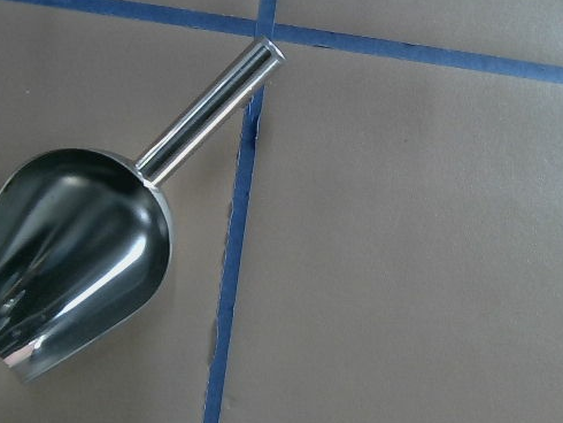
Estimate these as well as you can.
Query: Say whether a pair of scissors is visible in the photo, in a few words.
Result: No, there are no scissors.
Query: Between the metal scoop near (x=66, y=260) and the spot at (x=490, y=78), how far is it (cm)?
Result: 27.2
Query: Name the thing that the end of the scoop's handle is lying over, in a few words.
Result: A strip of tape
Query: Taking 40 centimetres as the threshold, is the metal scoop near (x=66, y=260) beyond it from the camera? Write 1 for yes and 0 for no.
Result: 0
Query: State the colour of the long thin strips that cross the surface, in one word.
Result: Blue
Query: How far into the scene is the spot at (x=415, y=109), counting from the camera (cm)?
Result: 32.7
Query: i need the depth for the spot at (x=490, y=78)
Use cm.
Result: 32.9
